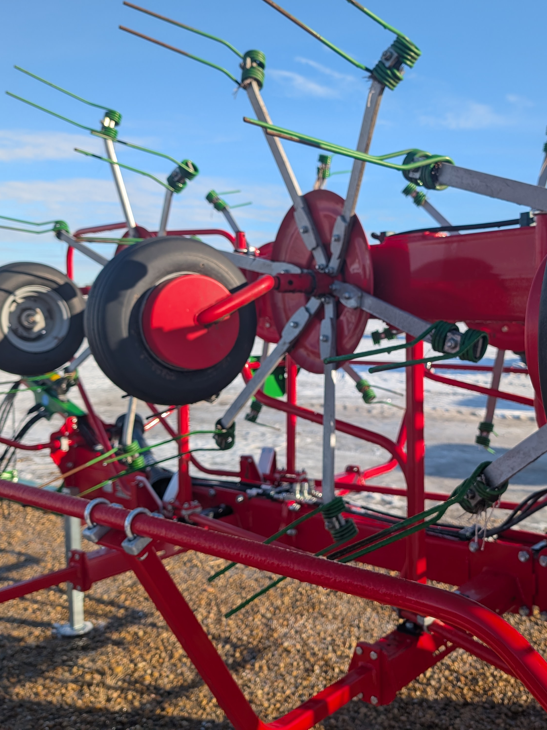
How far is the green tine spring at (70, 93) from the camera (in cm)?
267.4
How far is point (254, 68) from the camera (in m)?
2.040
